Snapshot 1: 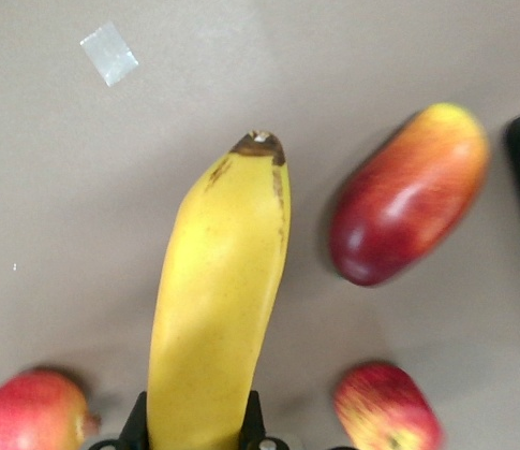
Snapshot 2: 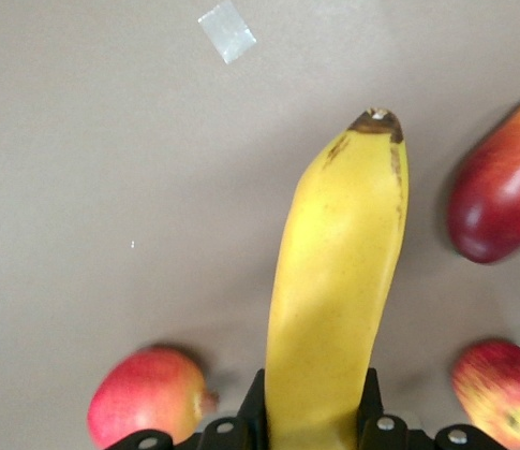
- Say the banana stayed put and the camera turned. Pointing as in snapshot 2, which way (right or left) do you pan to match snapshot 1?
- right
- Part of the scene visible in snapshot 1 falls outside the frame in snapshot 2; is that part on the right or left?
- right
